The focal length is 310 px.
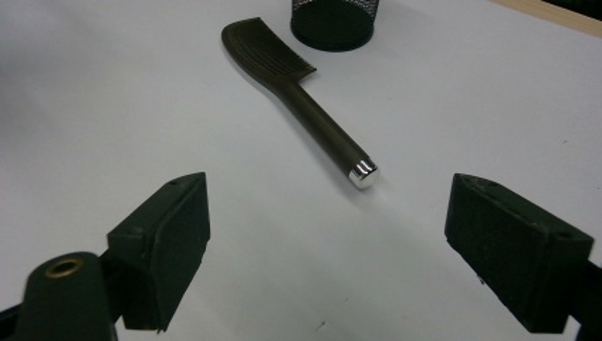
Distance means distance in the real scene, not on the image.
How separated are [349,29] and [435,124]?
0.407 ft

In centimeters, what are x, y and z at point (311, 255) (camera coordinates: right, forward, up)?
(0.7, 17.9, -4.9)

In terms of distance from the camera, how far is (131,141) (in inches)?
8.77

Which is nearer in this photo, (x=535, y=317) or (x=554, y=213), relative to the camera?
(x=535, y=317)

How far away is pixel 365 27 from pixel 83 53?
0.261 metres

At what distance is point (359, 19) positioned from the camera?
297 mm

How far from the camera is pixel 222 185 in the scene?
204 mm

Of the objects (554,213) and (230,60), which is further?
(230,60)

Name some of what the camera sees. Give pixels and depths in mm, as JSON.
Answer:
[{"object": "dark brown plastic comb", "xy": [296, 91], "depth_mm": 235}]

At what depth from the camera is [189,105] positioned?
244mm

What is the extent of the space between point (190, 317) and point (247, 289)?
32mm

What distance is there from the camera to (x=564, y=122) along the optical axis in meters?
0.241

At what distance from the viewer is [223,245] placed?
182mm

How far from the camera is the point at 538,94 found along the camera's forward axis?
0.259 m

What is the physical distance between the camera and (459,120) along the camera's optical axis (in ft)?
0.789

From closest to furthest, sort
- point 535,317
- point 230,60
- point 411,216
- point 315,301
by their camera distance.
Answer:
point 535,317 < point 315,301 < point 411,216 < point 230,60

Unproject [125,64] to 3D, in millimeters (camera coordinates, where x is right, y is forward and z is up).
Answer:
(-154, 270, 93)

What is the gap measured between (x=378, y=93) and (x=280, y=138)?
0.094m
